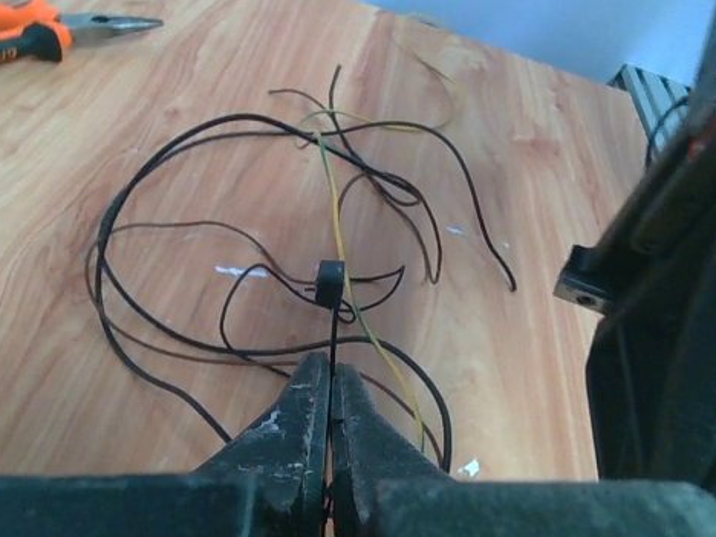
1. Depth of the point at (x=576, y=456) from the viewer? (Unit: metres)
The camera's distance to the point at (x=576, y=456) comes out to 0.28 m.
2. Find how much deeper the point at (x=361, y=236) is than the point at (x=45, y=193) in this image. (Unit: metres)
Relative to the camera, the point at (x=361, y=236) is deeper than the point at (x=45, y=193) by 0.05 m.
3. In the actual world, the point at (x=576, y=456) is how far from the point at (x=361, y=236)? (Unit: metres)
From the point at (x=576, y=456) to the point at (x=361, y=236) it is 0.16 m.
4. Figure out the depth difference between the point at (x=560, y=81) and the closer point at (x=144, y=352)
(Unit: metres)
The range offset of the point at (x=560, y=81) beyond the point at (x=144, y=352) is 0.32 m.
